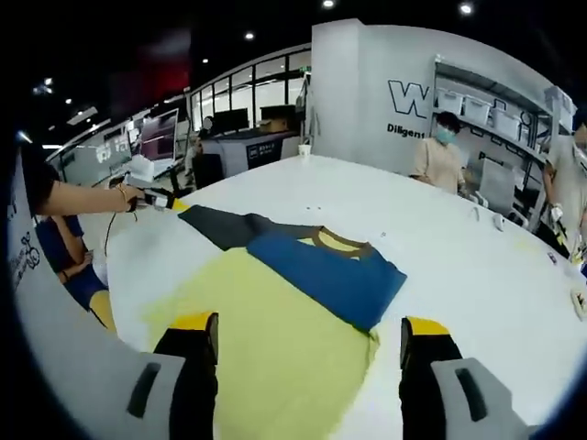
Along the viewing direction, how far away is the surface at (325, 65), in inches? 76.6
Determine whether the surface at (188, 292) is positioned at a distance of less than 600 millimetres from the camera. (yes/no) Yes.
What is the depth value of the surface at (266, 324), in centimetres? 27.0
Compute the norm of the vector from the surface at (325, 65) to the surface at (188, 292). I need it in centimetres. 294.0
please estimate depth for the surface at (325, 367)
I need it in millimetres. 215
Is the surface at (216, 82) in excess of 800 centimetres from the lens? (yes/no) No.
